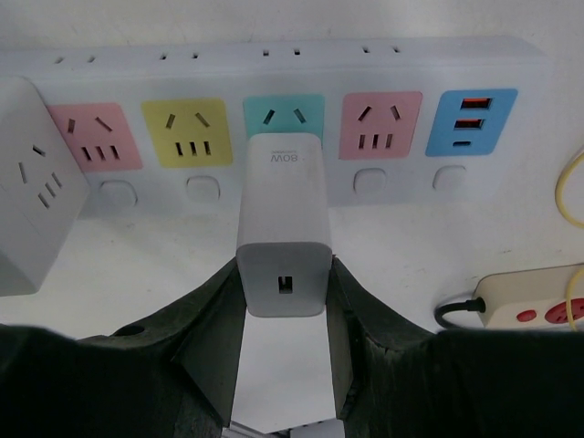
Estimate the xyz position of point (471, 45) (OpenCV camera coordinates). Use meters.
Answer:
(0.074, -0.074, 0.152)

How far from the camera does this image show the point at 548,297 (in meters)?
0.285

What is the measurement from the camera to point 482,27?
0.161 metres

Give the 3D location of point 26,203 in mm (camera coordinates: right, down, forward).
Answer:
(-101, -5, 131)

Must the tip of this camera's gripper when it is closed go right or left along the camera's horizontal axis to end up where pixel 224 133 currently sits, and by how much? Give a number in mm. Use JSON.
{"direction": "left", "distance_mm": 27}

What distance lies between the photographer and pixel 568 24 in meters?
0.163

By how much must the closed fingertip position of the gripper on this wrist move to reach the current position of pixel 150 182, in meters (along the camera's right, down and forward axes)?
(-0.066, -0.035, 0.022)

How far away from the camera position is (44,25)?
0.488ft

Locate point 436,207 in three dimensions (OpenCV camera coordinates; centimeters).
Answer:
(9.2, -0.6, 24.2)

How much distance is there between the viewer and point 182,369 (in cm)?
6.6

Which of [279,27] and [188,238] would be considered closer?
[279,27]

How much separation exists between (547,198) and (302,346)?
0.843ft

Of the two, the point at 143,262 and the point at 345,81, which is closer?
the point at 345,81

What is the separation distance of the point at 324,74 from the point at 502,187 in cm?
15.8

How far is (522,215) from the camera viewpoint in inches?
9.94

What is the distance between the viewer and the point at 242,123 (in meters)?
0.151

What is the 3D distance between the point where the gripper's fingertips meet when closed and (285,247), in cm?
3.2

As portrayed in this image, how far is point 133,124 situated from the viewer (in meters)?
0.150

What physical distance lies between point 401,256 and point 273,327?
14.1 centimetres

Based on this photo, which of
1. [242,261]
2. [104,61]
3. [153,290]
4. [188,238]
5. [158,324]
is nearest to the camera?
[158,324]

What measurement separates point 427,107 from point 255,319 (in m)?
0.246

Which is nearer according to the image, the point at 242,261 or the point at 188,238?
the point at 242,261

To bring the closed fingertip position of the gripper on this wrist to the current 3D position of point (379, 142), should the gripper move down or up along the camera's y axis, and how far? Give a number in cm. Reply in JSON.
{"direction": "up", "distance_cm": 5.2}

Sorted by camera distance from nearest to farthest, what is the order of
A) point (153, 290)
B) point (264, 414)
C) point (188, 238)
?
1. point (188, 238)
2. point (153, 290)
3. point (264, 414)

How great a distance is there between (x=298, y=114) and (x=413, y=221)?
13.6 cm

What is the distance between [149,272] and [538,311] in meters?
0.315

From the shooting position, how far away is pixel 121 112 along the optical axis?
14.6 cm
